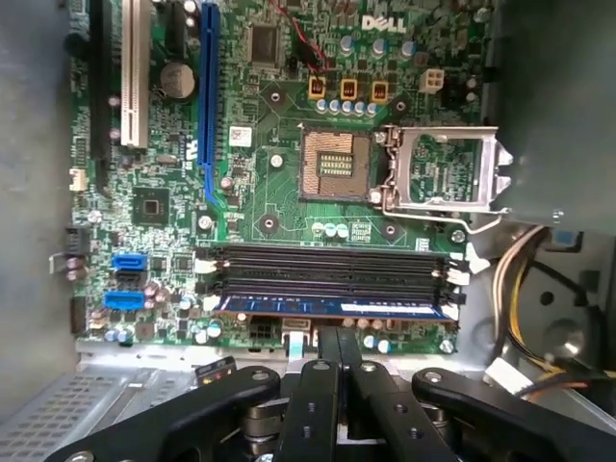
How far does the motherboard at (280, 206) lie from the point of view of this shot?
9.1 in
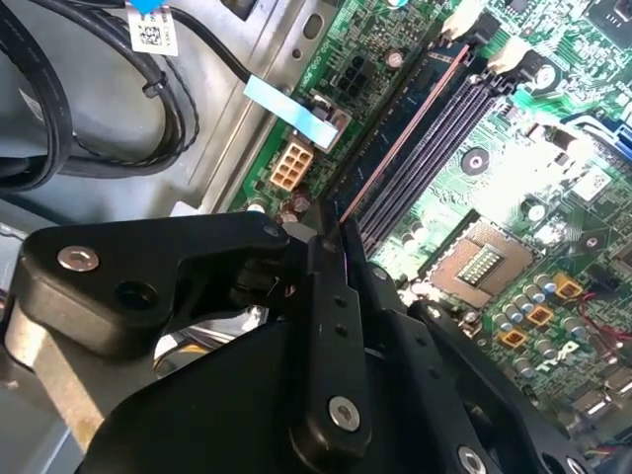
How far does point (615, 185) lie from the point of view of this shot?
6.7 in
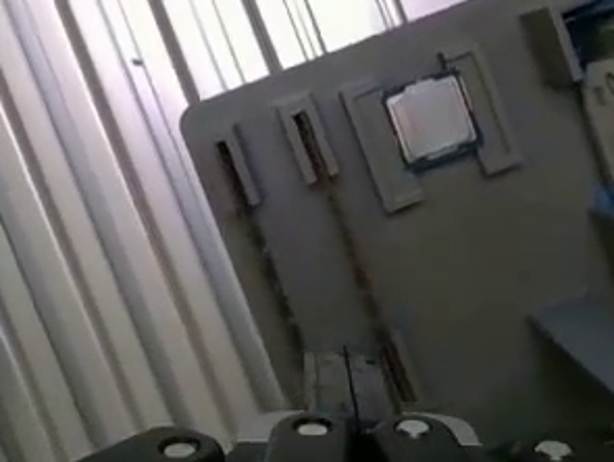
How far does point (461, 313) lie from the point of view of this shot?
15.0 in
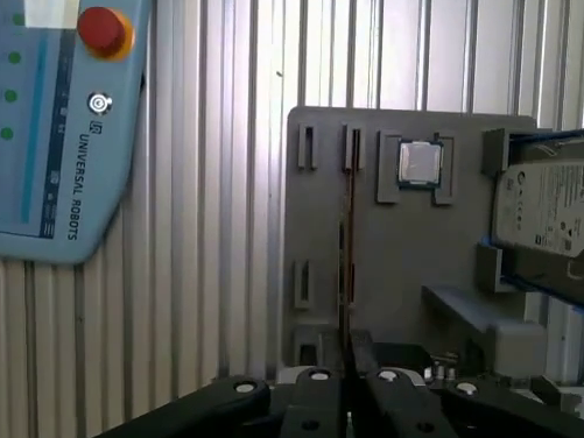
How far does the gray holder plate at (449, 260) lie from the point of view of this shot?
14.9 in
